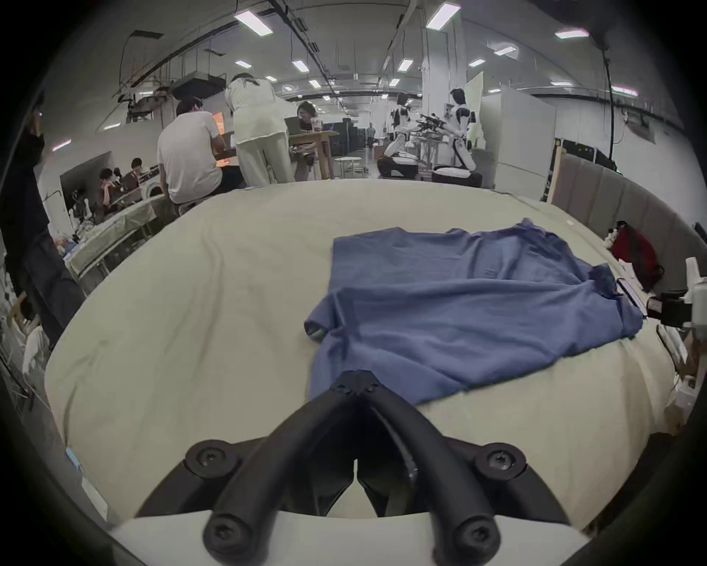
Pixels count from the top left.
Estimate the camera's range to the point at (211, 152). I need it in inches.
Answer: about 41.0 in
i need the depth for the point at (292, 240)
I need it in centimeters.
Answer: about 40.2 cm
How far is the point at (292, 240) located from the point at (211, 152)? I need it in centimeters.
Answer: about 135.6 cm
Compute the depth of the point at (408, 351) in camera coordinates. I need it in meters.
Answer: about 0.194 m
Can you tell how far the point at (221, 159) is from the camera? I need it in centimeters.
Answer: about 131.3 cm
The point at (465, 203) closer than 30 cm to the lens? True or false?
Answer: false
